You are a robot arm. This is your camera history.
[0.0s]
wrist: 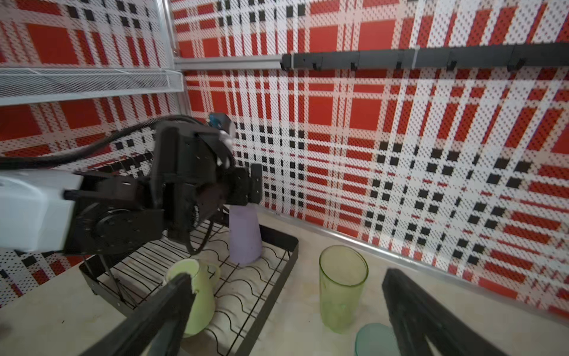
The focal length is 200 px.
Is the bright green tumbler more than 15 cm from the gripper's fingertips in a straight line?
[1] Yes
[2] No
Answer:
1
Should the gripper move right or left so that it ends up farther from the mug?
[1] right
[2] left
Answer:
1
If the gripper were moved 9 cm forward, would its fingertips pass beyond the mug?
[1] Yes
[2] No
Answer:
2
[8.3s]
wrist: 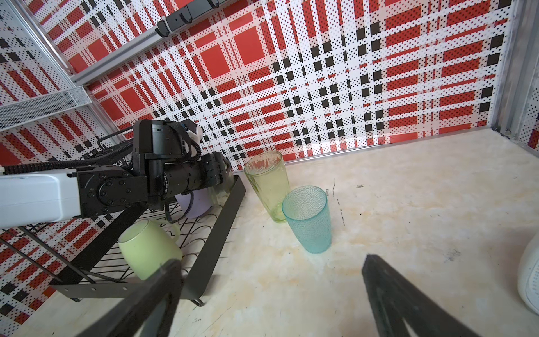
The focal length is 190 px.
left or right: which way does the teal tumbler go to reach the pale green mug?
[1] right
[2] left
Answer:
2
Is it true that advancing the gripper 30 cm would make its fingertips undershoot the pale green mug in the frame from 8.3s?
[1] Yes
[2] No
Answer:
2
